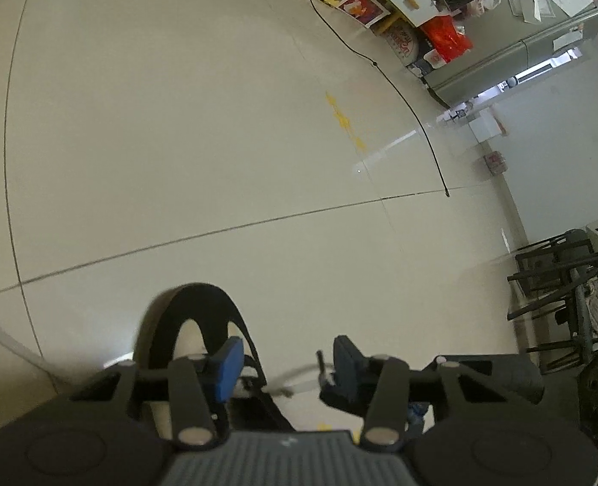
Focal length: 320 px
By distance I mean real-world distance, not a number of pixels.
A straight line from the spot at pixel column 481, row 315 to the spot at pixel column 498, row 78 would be 169.5 centimetres long.
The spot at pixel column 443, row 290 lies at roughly 68.9 centimetres from the camera.
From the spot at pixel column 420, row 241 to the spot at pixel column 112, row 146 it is 62.6 centimetres.
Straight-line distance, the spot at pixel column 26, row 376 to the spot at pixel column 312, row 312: 30.4 centimetres.
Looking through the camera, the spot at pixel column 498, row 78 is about 161.3 centimetres away.
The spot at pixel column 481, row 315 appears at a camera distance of 88.9 centimetres.
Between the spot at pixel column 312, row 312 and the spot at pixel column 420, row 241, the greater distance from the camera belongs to the spot at pixel column 420, row 241.
